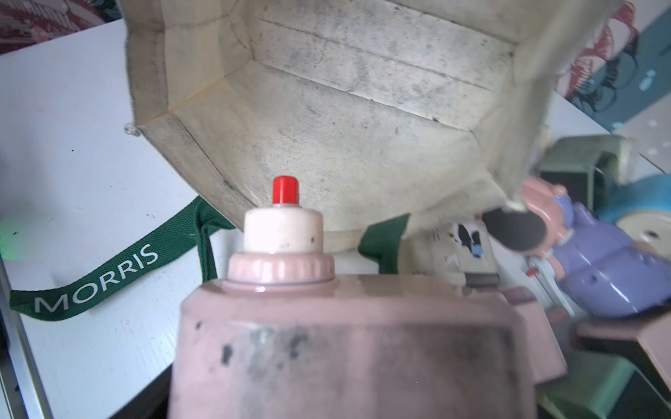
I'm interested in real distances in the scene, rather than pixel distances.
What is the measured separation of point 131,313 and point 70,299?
48 mm

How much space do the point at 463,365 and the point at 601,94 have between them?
1.874 feet

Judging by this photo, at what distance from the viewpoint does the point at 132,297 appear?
0.702 ft

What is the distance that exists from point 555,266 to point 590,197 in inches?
3.37

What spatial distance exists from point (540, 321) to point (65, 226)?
442 mm

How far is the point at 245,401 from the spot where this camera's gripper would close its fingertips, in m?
0.052

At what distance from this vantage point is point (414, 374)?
4.9cm

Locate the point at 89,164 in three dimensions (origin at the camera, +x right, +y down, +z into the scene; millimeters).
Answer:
(-271, -45, 261)

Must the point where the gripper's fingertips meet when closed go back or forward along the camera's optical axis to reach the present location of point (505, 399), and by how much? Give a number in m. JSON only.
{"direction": "back", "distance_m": 0.045}

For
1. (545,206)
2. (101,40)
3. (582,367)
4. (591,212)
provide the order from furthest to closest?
(101,40)
(591,212)
(545,206)
(582,367)

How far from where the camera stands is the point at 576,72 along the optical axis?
396 millimetres

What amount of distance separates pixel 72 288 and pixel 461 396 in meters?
0.304

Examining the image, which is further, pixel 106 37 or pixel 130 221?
pixel 106 37

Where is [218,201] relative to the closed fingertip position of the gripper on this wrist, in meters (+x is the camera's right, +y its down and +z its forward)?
(-0.095, -0.055, 0.097)

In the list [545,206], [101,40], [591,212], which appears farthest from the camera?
[101,40]

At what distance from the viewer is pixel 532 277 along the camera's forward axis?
0.262 m

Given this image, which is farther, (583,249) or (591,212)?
(591,212)

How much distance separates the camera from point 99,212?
0.790 feet

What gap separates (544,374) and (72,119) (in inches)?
20.77

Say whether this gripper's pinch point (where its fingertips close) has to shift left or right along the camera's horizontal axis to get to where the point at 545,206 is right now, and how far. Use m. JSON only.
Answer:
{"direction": "right", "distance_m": 0.193}

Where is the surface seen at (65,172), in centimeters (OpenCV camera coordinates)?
(-29.0, -3.5, 25.5)

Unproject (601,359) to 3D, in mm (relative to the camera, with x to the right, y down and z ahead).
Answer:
(199, 106, 174)

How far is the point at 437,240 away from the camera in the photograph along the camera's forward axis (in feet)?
0.709

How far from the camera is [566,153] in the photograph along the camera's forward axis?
27.0 cm

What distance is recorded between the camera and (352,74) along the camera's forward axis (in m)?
0.280

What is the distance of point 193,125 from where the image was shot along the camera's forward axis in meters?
0.194

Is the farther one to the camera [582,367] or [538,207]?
[538,207]
